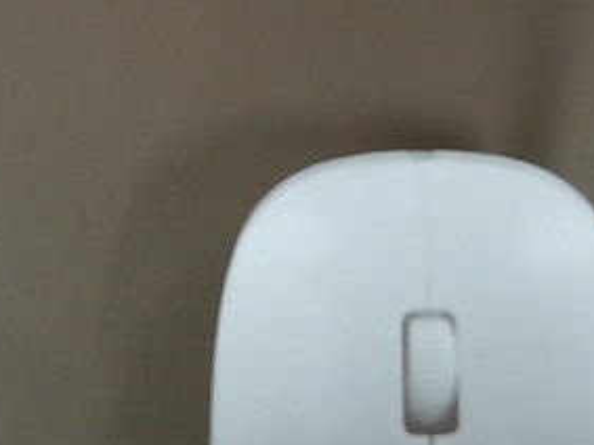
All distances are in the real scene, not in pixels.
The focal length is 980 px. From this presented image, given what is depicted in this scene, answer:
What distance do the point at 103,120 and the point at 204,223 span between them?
2.2 centimetres

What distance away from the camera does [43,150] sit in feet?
0.500

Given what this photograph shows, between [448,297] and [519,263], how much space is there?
0.037ft

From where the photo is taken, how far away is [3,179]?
0.503ft

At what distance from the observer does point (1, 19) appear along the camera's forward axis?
149 millimetres

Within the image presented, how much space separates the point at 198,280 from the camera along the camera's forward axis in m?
0.155

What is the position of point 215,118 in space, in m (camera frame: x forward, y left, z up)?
(0.151, 0.013, 0.016)

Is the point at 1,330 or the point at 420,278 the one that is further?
the point at 1,330

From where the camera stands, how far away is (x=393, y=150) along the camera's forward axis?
15.1 cm

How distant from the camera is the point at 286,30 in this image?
0.148 m

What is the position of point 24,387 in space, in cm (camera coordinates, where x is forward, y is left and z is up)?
(15.9, 4.4, -2.6)

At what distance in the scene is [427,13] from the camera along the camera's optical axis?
0.147m

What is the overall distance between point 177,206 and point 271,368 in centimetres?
3.3

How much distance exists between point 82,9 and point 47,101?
15 millimetres

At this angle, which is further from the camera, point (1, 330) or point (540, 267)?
point (1, 330)

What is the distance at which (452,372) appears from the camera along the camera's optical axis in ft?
0.443

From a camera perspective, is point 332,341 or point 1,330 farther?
point 1,330

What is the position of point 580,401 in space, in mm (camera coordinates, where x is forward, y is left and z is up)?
(136, -40, -25)

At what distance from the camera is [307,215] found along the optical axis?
0.137 meters

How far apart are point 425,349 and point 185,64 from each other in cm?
5.6

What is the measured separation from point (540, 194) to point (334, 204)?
0.030 metres
